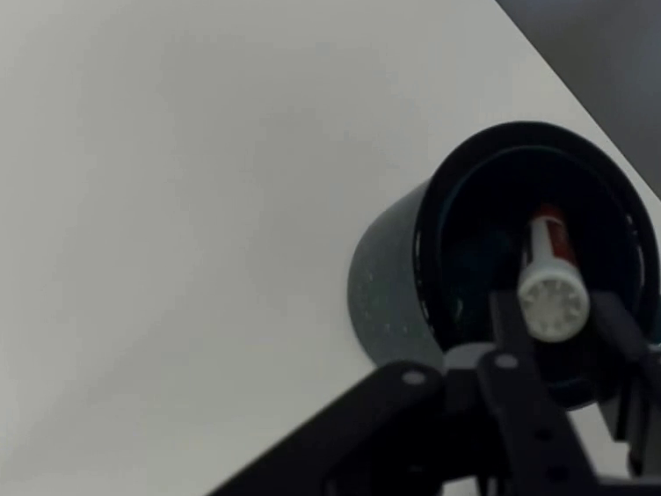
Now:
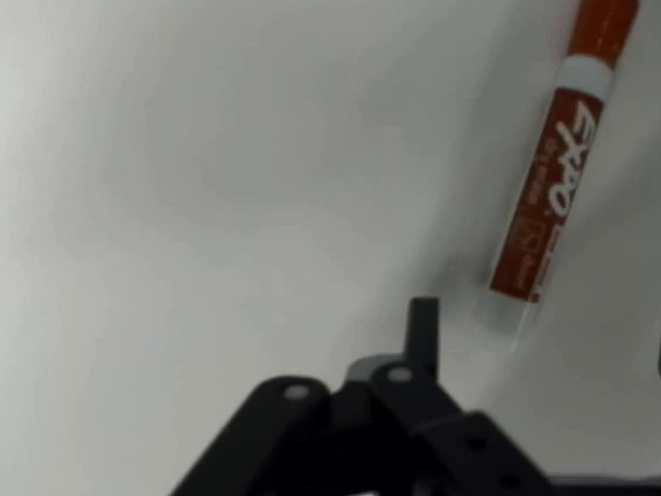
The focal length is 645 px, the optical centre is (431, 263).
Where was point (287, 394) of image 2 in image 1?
on the gripper
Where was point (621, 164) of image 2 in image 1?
hidden
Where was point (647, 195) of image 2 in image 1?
hidden
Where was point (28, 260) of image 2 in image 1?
out of view
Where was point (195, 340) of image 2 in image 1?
out of view
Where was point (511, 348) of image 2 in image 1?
out of view
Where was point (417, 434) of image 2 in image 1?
on the gripper
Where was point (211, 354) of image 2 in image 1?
out of view
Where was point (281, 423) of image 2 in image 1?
on the gripper
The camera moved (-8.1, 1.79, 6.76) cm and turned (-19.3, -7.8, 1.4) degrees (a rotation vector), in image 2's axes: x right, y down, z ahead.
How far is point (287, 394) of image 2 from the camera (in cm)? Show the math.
In image 1: it moves with the camera, so can't triangulate
Depth by eye ≈ 11.3 cm
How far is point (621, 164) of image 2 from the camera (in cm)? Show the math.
In image 1: hidden, so can't triangulate
Depth by eye ≈ 21.6 cm
